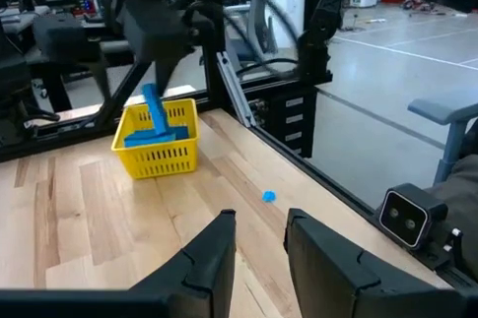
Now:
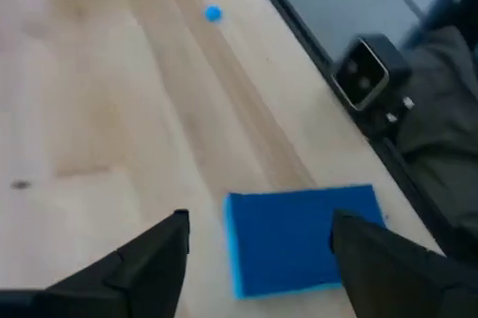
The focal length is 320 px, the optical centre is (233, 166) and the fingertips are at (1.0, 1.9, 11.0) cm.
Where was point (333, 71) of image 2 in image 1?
[378, 218]
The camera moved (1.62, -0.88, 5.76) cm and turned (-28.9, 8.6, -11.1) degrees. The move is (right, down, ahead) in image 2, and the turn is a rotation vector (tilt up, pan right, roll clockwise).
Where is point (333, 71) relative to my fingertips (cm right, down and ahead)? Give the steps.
Same point in image 1: (378, 218)
Lens distortion: small
With the camera's turn undone = (378, 218) rotated by (28.9, -8.6, 11.1) degrees = (329, 77)
Parallax in y = 77 − 71 = 6 px, too small to triangulate
Estimated depth ≈ 27.2 cm
Right of the camera = (x − centre x) × depth / focal length = (333 − 233) × 27.2 / 320 = 8.5 cm
Down from the camera = (y − centre y) × depth / focal length = (71 − 166) × 27.2 / 320 = -8.1 cm
Offset = (right, down, depth) − fingertips = (8.5, -8.1, 27.2) − (1.0, 1.9, 11.0) = (7.5, -10.0, 16.2) cm
Between the fingers? no
